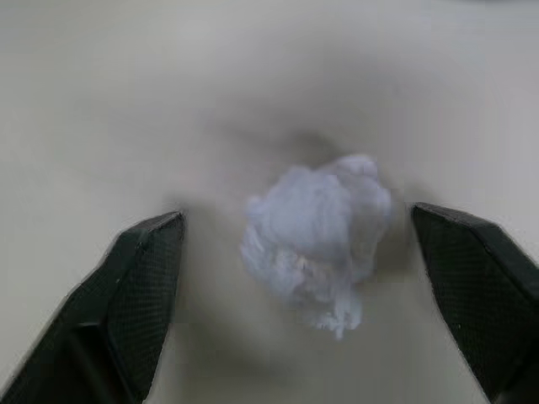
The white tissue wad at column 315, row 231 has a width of 4 cm.
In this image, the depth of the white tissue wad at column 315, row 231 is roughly 9 cm.
